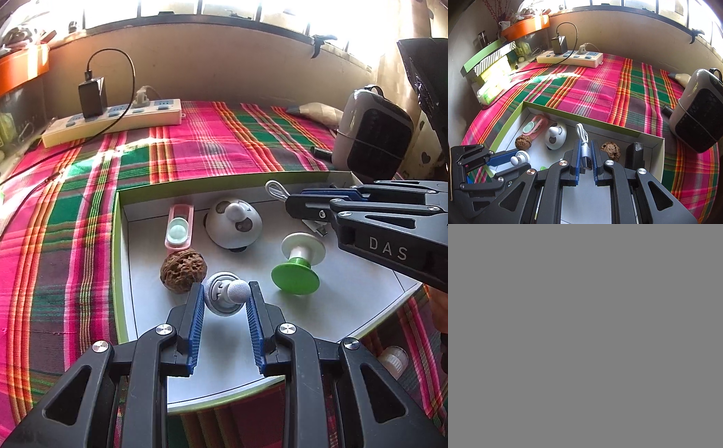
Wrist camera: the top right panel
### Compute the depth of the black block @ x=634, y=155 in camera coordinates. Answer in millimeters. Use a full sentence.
The estimated depth of the black block @ x=634, y=155 from the camera is 110 mm.

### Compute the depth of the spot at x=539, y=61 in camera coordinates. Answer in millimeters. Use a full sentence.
The estimated depth of the spot at x=539, y=61 from the camera is 353 mm.

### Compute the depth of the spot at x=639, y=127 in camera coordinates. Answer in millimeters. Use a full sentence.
The estimated depth of the spot at x=639, y=127 from the camera is 164 mm.

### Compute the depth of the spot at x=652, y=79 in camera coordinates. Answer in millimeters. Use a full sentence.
The estimated depth of the spot at x=652, y=79 from the camera is 250 mm.

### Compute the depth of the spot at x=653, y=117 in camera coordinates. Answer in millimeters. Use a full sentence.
The estimated depth of the spot at x=653, y=117 from the camera is 170 mm.

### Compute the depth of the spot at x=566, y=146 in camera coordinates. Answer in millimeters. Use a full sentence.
The estimated depth of the spot at x=566, y=146 from the camera is 152 mm.

